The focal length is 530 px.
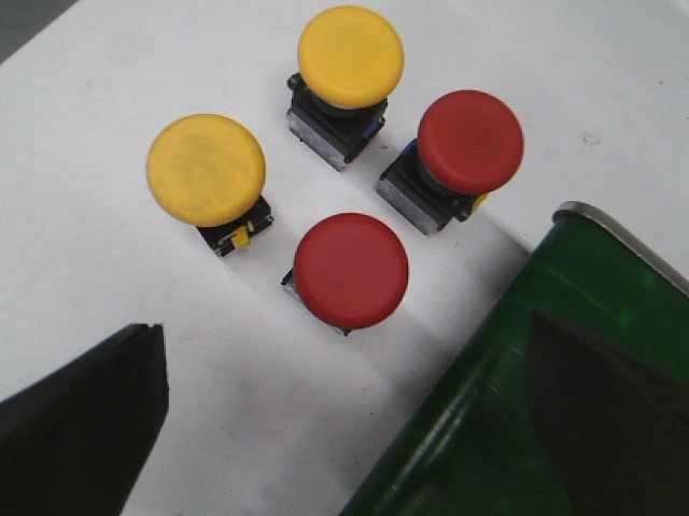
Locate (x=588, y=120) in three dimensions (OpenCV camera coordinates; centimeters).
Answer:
(12.6, -5.9, 27.7)

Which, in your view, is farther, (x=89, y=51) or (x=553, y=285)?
(x=89, y=51)

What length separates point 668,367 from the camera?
0.596 feet

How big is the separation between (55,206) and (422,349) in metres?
0.177

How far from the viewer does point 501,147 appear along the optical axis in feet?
0.609

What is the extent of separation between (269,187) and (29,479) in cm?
19.4

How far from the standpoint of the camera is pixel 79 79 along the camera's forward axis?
249mm

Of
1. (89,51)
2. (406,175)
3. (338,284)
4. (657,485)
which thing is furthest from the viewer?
(89,51)

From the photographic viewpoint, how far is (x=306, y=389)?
233 mm

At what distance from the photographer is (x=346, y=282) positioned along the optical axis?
0.562 ft

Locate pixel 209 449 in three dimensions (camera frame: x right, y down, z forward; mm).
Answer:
(-57, 91, 224)

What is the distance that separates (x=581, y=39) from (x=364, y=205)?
6.03 inches

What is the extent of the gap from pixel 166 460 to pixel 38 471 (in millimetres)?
174

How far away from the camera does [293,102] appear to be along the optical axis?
0.224 m

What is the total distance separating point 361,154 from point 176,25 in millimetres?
110

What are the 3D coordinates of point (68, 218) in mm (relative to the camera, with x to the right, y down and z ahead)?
(-123, -7, 236)

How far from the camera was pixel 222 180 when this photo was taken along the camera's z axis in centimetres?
17.3

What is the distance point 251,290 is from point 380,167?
86 mm

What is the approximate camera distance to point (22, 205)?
234 mm

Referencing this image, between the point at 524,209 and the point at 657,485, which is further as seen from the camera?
the point at 524,209

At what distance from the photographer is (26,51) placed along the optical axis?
0.249 metres

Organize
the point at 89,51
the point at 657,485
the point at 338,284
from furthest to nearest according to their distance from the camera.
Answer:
the point at 89,51
the point at 338,284
the point at 657,485
